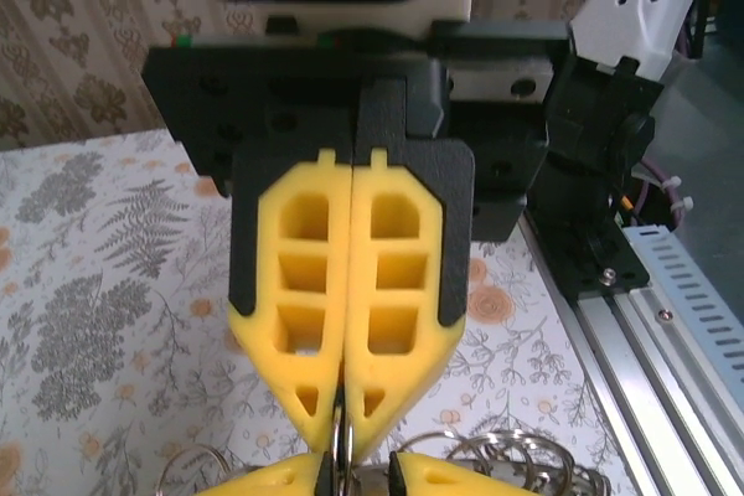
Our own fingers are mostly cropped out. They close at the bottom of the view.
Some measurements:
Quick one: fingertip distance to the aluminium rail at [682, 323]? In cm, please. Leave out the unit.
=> 37.9
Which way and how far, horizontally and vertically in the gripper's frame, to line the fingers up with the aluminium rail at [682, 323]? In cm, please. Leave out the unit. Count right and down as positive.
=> (25.5, 10.8)
